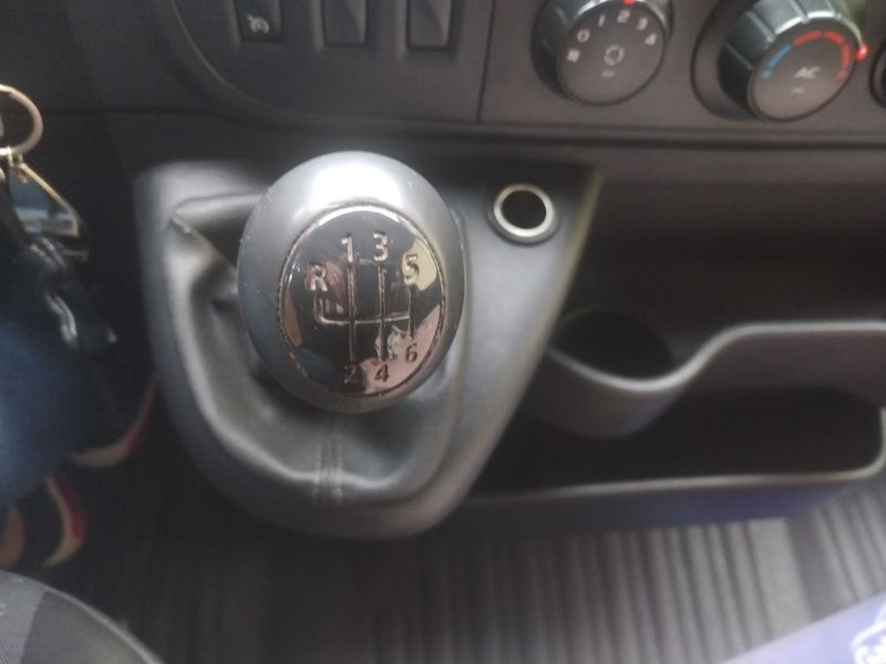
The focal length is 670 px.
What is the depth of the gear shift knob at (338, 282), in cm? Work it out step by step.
Opposite edges: (351, 151), (351, 412)
Physical size ~ 6.7 cm
Size in pixels = 412 - 151 = 261 px
Distance from the camera = focal length * physical size / size in pixels = 670 * 6.7 / 261 = 17.2 cm
